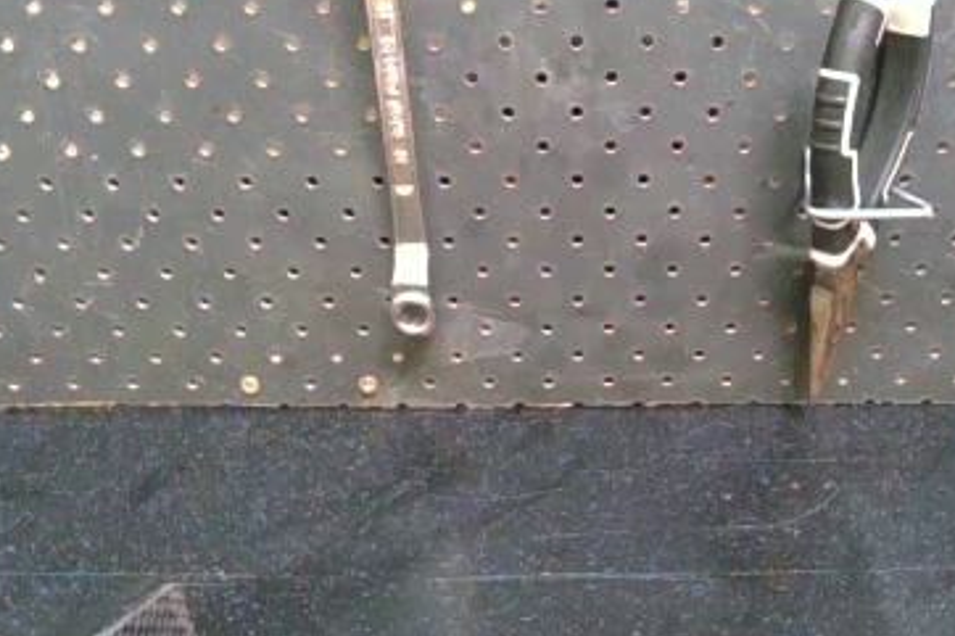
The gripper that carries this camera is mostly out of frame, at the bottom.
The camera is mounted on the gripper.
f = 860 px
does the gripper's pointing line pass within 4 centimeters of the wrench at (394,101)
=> No.
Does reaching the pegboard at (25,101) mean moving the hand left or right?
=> left
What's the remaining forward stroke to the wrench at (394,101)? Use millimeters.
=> 239
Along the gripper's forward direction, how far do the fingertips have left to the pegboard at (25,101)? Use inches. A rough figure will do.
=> 9
